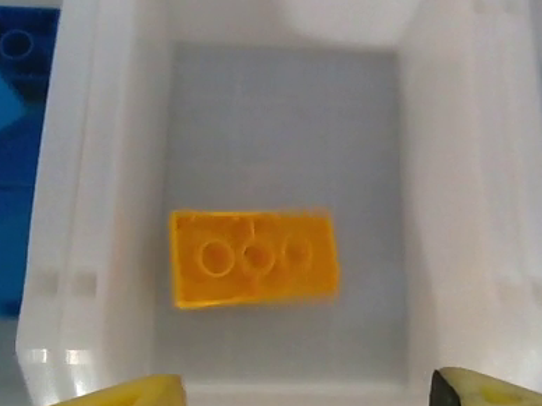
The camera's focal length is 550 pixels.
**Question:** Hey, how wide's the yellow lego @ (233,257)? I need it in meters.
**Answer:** About 0.03 m.

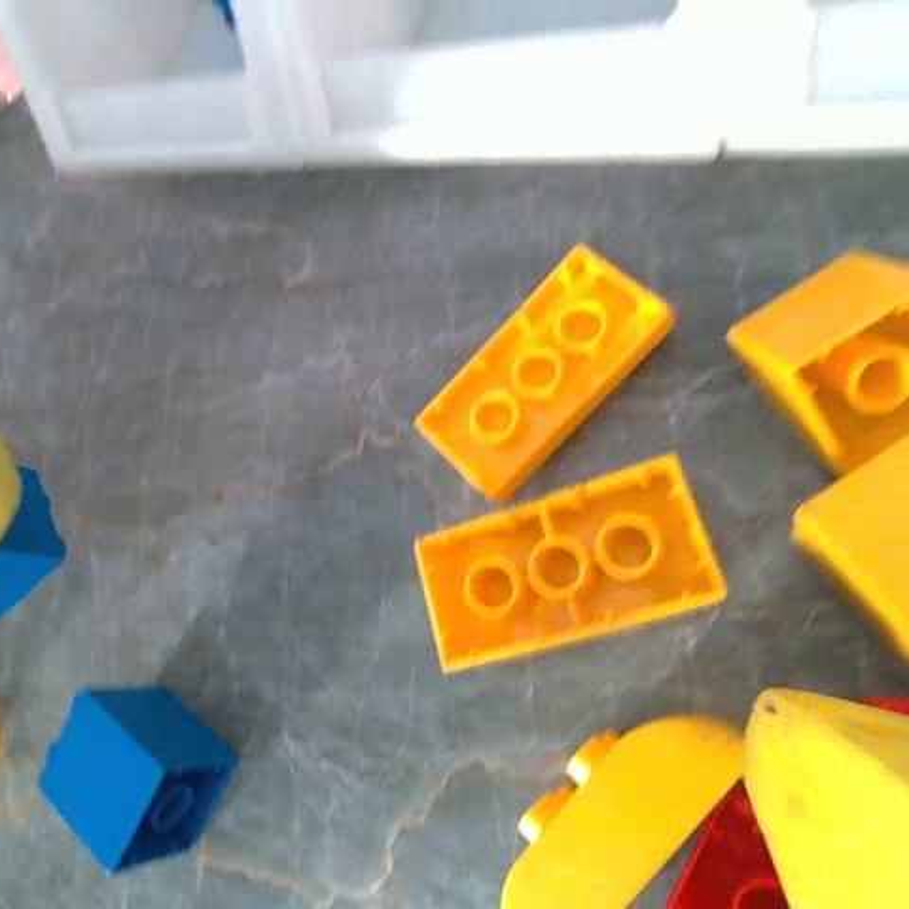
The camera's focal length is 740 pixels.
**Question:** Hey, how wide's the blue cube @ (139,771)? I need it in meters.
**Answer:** About 0.05 m.

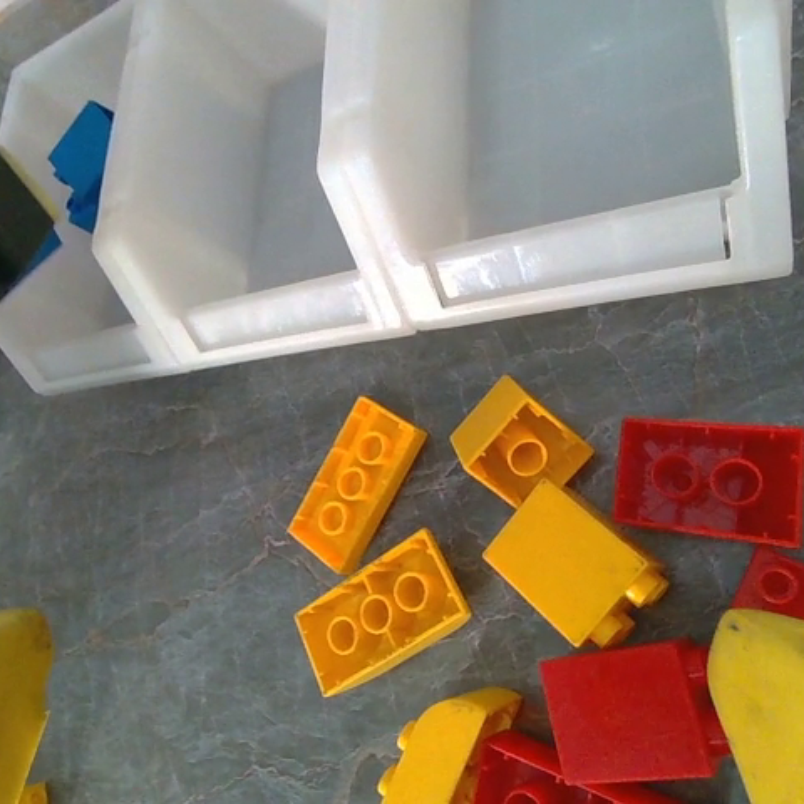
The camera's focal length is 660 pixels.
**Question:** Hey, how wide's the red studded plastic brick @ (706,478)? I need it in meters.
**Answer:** About 0.03 m.

